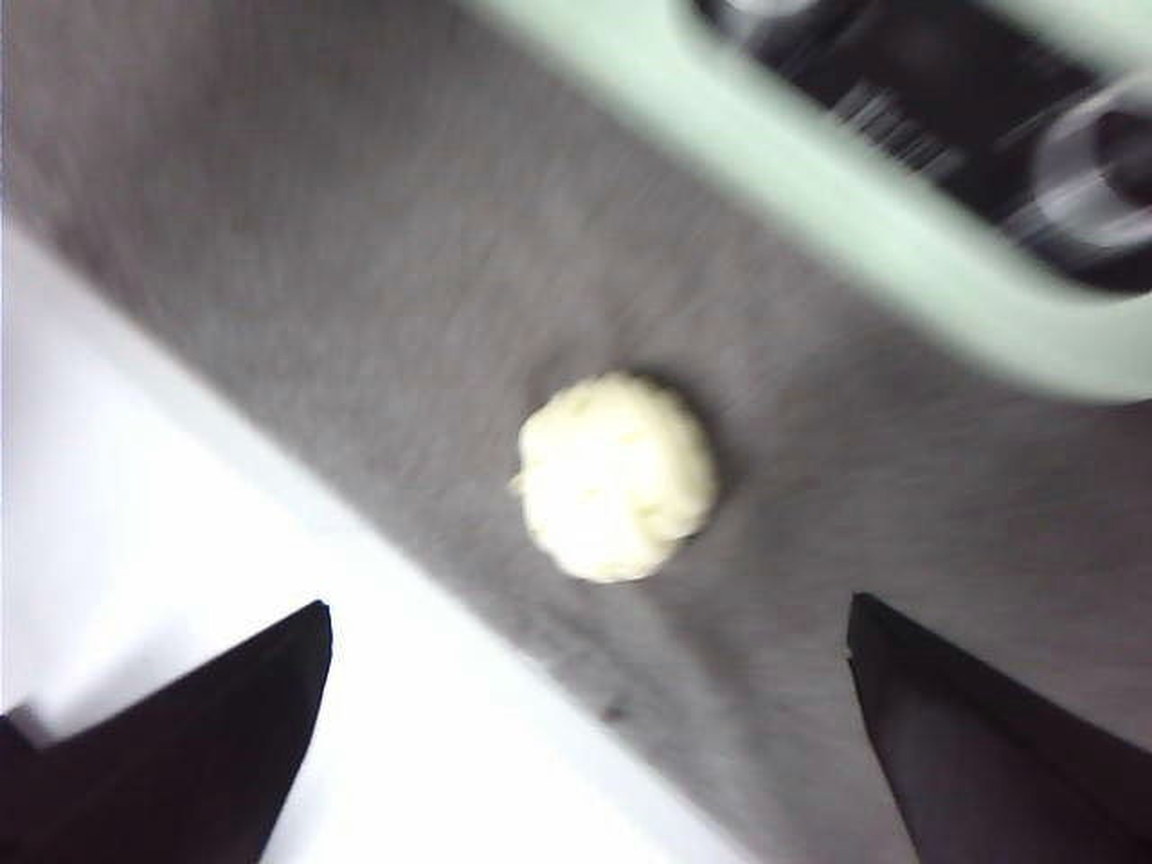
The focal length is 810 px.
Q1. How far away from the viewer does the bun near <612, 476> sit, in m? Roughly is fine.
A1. 0.21 meters

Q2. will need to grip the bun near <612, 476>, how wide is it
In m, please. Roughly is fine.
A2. 0.06 meters

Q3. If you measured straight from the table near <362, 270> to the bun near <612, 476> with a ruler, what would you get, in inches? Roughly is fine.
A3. 4 inches

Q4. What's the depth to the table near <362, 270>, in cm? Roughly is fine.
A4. 26 centimeters

